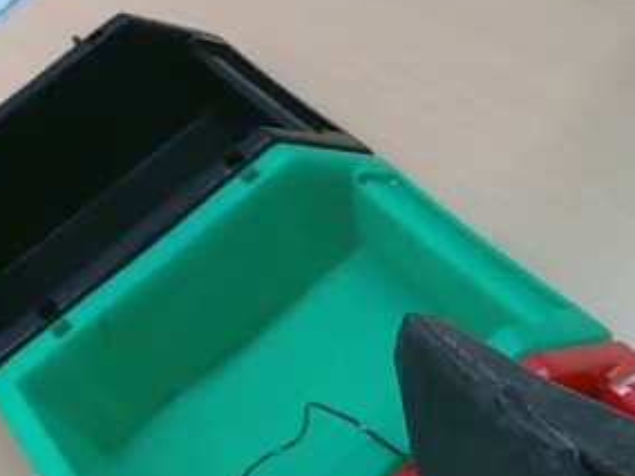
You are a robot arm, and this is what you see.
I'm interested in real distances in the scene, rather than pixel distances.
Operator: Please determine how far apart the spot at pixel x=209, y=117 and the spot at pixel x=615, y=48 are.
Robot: about 0.194m
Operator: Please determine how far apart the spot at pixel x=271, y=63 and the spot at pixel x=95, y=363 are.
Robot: about 0.210m
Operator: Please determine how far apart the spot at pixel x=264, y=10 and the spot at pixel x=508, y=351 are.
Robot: about 0.285m
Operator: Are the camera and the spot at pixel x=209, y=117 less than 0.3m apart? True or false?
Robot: false
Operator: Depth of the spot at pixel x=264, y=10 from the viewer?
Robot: about 0.488m
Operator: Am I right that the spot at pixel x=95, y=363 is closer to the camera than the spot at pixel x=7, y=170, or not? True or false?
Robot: true
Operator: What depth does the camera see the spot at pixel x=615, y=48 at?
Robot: about 0.420m
